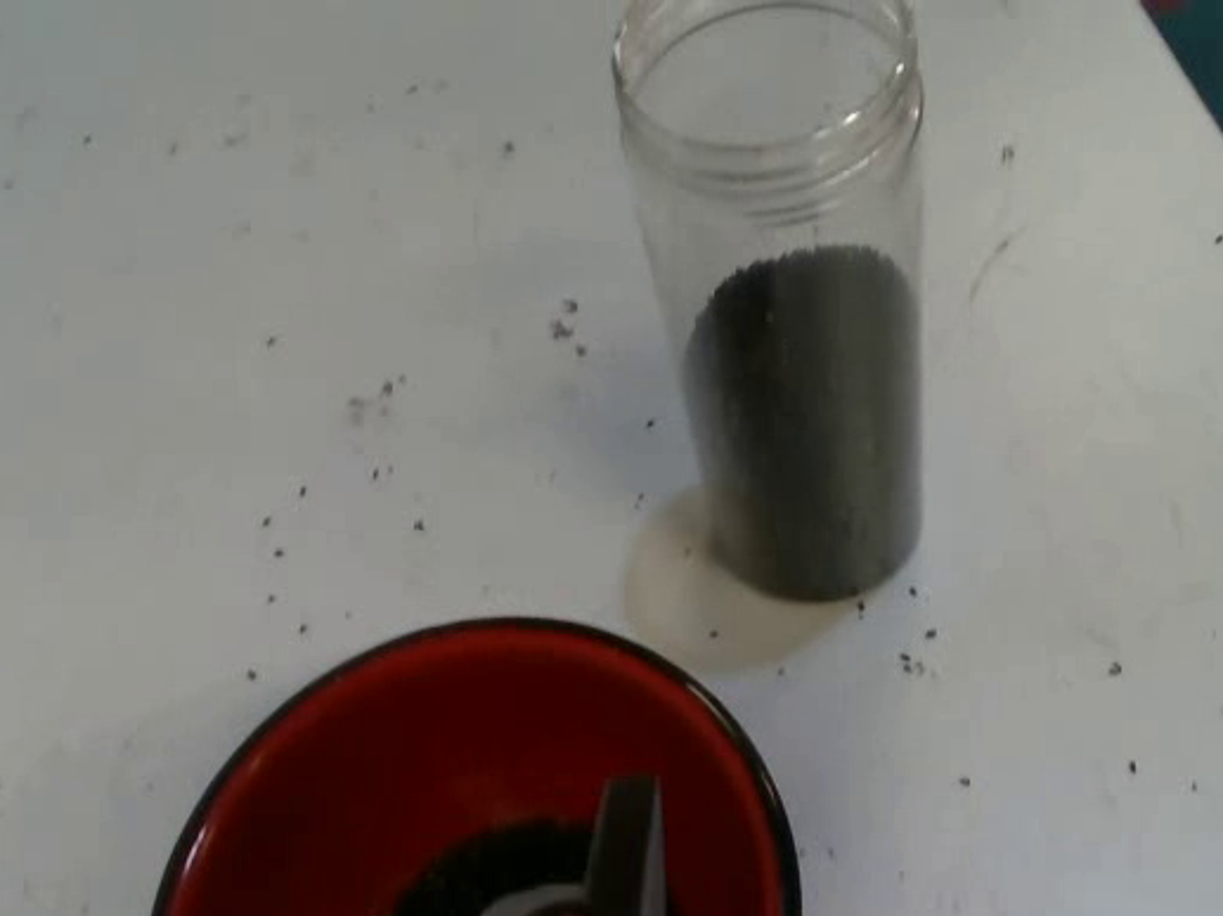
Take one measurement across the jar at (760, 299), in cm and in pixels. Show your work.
Physical size: about 6.1 cm
Edge pixels: (661, 299), (919, 299)
Size in pixels = 919 - 661 = 258 px
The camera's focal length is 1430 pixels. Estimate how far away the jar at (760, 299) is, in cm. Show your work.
Distance = focal length * physical size / size in pixels = 1430 * 6.1 / 258 = 33.8 cm
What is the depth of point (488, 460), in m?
0.48
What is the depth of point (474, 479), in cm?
47.3
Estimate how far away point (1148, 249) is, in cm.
47.8
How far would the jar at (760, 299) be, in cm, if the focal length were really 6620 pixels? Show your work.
Distance = focal length * physical size / size in pixels = 6620 * 6.1 / 258 = 156.5 cm
